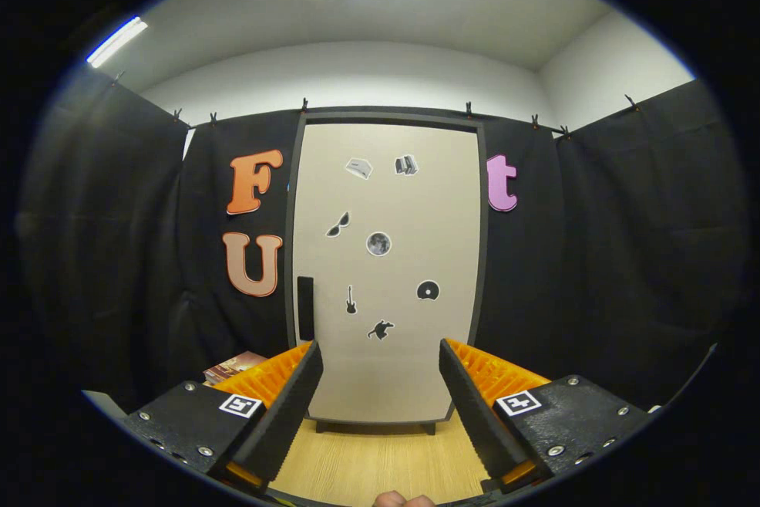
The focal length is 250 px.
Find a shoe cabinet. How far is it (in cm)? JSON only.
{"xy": [388, 205], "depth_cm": 44.1}
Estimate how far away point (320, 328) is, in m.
0.438
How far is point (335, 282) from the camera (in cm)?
43.9
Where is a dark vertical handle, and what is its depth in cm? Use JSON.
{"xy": [306, 307], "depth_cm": 42.3}
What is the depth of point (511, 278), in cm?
93.5
